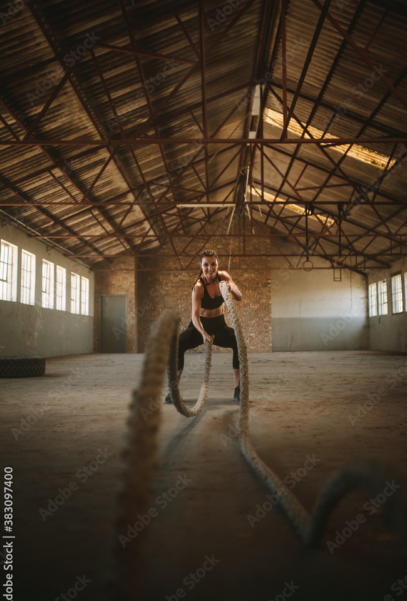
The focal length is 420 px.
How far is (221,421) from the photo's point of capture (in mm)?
3649

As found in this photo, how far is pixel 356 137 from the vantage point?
34.7ft

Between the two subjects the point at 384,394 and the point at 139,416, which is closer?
the point at 139,416

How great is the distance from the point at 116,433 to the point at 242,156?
12.2 metres

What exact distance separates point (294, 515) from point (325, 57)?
9014 millimetres

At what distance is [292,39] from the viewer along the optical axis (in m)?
8.53

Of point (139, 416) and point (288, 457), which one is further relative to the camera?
point (288, 457)

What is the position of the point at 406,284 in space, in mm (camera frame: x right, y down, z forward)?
(8357, -667, 17192)

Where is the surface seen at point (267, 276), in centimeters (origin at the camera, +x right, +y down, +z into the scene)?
(307, -114, 2020)

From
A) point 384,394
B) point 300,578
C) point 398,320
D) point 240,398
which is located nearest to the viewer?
point 300,578

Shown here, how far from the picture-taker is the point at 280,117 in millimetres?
11836

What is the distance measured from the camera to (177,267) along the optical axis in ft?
66.1

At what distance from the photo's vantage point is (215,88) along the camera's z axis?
9.88 m

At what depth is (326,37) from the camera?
25.4 ft

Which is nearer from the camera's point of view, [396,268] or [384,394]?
[384,394]

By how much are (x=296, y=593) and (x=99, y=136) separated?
10007mm

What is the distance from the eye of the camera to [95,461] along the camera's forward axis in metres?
2.45

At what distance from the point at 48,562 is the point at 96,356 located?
50.4 feet

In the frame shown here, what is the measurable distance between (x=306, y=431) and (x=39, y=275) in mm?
12383

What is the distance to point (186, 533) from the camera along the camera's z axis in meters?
1.59

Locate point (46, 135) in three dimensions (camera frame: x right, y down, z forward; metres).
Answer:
(-3.31, -3.47, 8.86)

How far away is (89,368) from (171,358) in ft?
26.4

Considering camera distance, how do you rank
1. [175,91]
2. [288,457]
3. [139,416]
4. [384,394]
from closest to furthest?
[139,416], [288,457], [384,394], [175,91]
